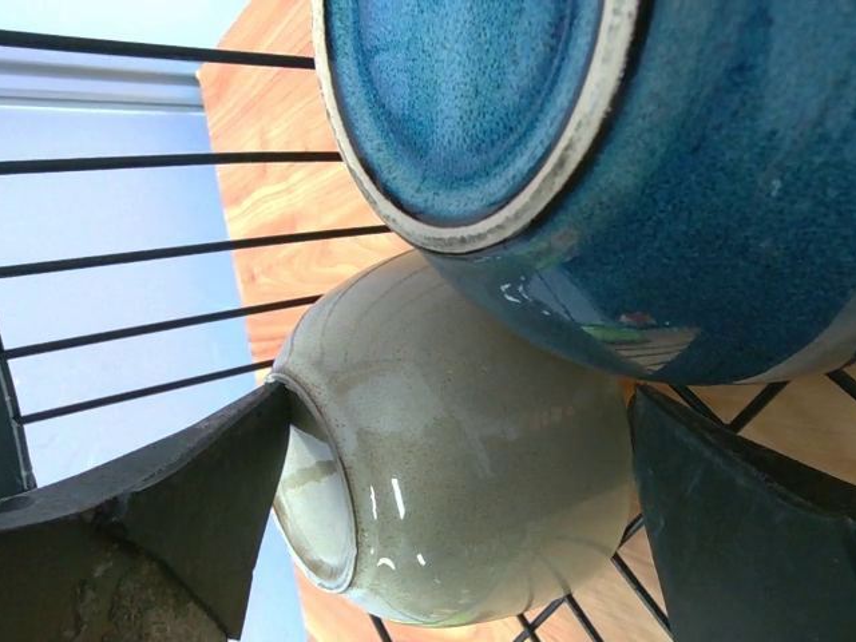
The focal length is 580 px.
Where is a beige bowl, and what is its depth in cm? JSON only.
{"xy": [476, 468], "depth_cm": 11.7}
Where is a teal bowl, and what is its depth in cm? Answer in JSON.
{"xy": [692, 161], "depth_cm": 5.4}
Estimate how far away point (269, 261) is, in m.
0.375
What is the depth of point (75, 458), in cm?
41.8
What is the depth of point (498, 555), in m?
0.122
